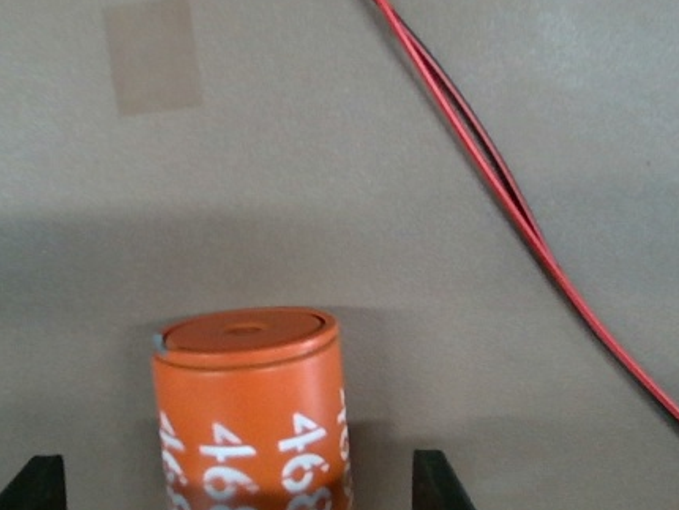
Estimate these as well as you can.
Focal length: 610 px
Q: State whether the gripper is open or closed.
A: open
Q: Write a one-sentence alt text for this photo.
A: An orange cylinder with white numbers sits between two dark gripper fingertips, with red and dark wires crossing the grey-beige surface behind it.
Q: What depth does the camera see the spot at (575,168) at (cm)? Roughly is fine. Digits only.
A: 17
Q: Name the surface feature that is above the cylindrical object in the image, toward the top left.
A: a tan rectangular patch
